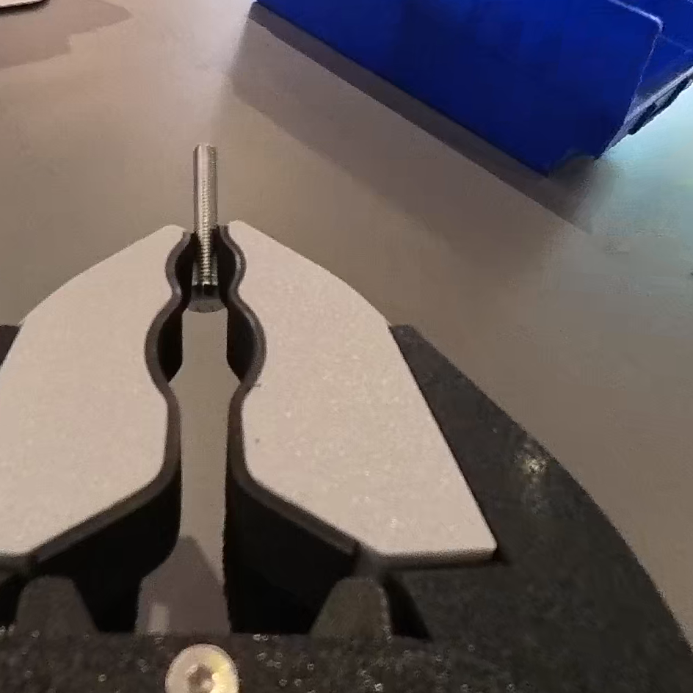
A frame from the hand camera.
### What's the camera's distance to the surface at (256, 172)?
303 millimetres

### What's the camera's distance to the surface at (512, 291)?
312 millimetres

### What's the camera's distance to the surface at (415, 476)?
77 millimetres

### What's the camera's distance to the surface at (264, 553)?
75 millimetres

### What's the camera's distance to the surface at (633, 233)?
387 millimetres

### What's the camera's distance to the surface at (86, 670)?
50 millimetres

